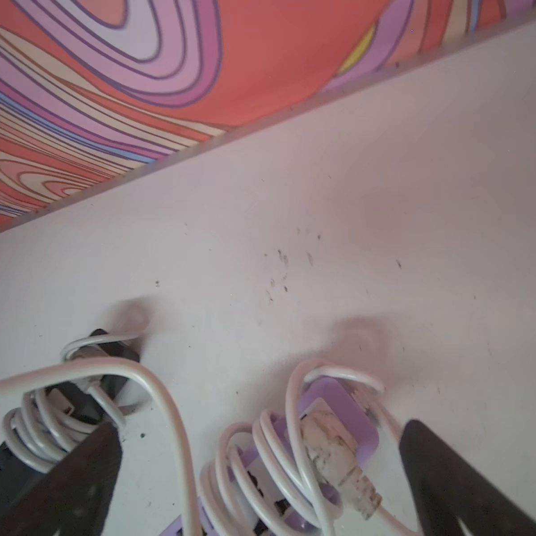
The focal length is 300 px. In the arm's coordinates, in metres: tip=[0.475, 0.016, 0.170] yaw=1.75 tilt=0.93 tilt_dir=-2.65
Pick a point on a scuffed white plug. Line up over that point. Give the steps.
Scuffed white plug: at (328, 440)
Where the gripper would land: (318, 425)
Offset right in the picture ≈ 0.006 m
Offset up in the picture ≈ -0.006 m
Picture right, in the arm's axes = (cos(yaw), sin(yaw)) = (cos(1.75), sin(1.75)) = (-0.178, 0.984)
Picture up, in the arm's axes = (-sin(yaw), cos(yaw)) = (-0.984, -0.178)
Move = offset right × picture right + offset up × picture up = 0.006 × (-0.178, 0.984) + (-0.006) × (-0.984, -0.178) = (0.005, 0.007) m
Goal = tip + move = (0.475, 0.016) + (0.005, 0.007) = (0.480, 0.023) m
Distance to move = √(0.005² + 0.007²) = 0.009 m
Lined up before moving (within 0.02 m)? 0.009 < 0.02, so yes
